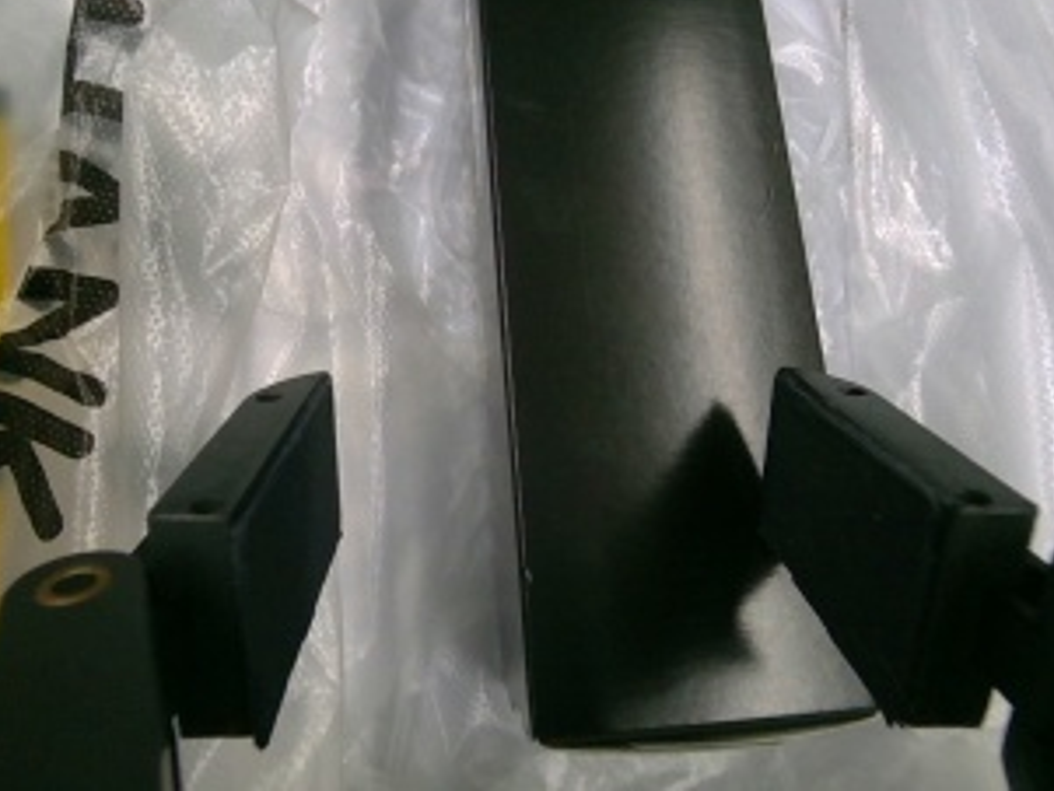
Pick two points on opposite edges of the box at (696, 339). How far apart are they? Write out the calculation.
True span ~ 4.1 cm
Edge pixels: (506, 354), (816, 330)
Span in pixels = sqrt((816 - 506)**2 + (354 - 330)**2) = 311 px
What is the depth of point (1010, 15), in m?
0.168
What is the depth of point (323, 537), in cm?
9.4
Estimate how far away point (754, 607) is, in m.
0.087
